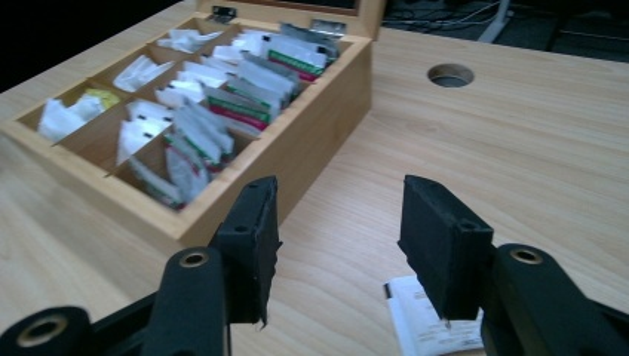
The additional distance from the camera to the box located at (319, 149), beyond the bag located at (426, 322), is 3.0 inches.
The camera is separated from the surface at (420, 92) by 13.5 inches.
From the lens, the surface at (226, 241) is about 2.8 inches away.
From where the picture was taken, the surface at (112, 209) is about 9.1 inches away.
The z-distance from the camera to the surface at (617, 109) is 11.5 inches.
Looking at the surface at (514, 186) and the surface at (220, 140), the one further back is the surface at (514, 186).
